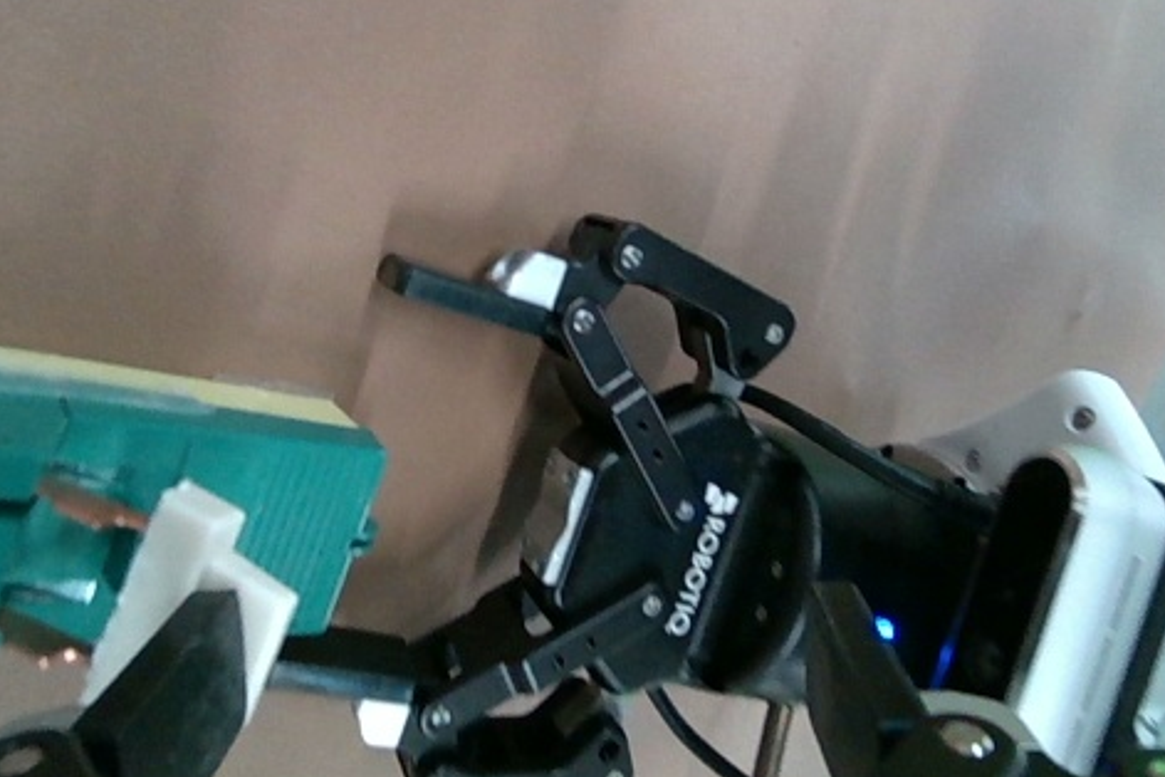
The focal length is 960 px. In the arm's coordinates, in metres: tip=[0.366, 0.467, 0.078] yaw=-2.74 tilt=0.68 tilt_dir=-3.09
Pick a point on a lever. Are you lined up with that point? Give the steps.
Lever: pixel (179, 585)
Going straight down, the gripper lands at: (378, 464)
Offset right in the picture ≈ -0.050 m
Offset up in the picture ≈ 0.016 m (measured parallel to the ground, though from here the point appears below the landing spot)
Picture right, in the arm's axes = (cos(yaw), sin(yaw)) = (cos(-2.74), sin(-2.74)) = (-0.920, -0.391)
Picture up, in the arm's axes = (-sin(yaw), cos(yaw)) = (0.391, -0.920)
Move = offset right · picture right + offset up · picture up = -0.050 · (-0.920, -0.391) + 0.016 · (0.391, -0.920) = (0.052, 0.005) m
New position = tip + move = (0.366, 0.467) + (0.052, 0.005) = (0.418, 0.472) m
Distance to move = √(0.052² + 0.005²) = 0.052 m
Lined up (within 0.02 m)? 0.052 ≥ 0.02, so no
